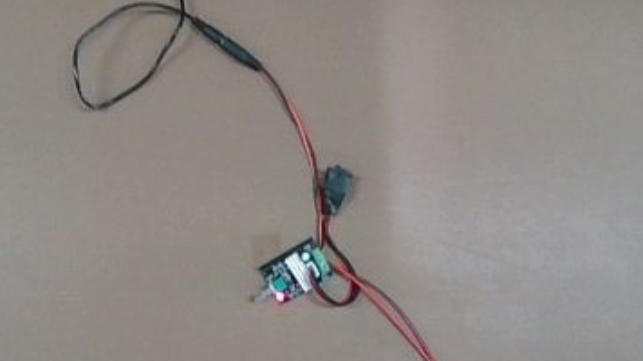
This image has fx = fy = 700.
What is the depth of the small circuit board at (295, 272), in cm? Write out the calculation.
Physical size ≈ 6.4 cm
Edge pixels: (254, 295), (324, 257)
Apparent size = √((324 − 254)² + (295 − 257)²) = 80 px
Depth = focal length × physical size / apparent size = 700 × 6.4 / 80 = 56.0 cm
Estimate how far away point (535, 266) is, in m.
0.572
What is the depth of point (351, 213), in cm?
57.0
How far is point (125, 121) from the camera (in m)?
0.570
